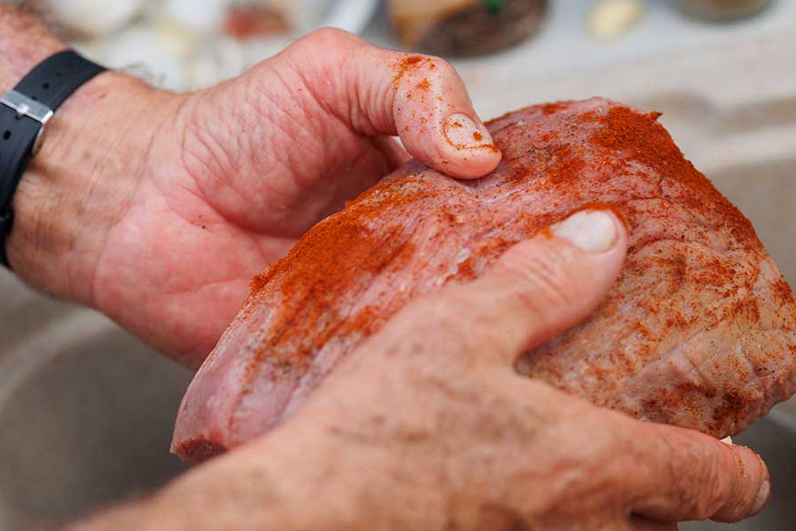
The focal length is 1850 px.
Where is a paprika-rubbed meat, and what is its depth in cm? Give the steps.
Position in the image: (452, 229)
Opposite edges: (240, 311), (772, 265)
Apparent size = √((772 − 240)² + (311 − 265)²) = 534 px
True size ≈ 13.4 cm
Distance from the camera = focal length × true size ÷ apparent size = 1850 × 13.4 ÷ 534 = 46.4 cm
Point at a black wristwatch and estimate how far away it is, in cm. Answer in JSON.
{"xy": [12, 151], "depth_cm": 55.4}
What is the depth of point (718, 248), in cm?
47.0
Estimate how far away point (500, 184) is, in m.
0.478
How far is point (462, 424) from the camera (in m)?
0.404
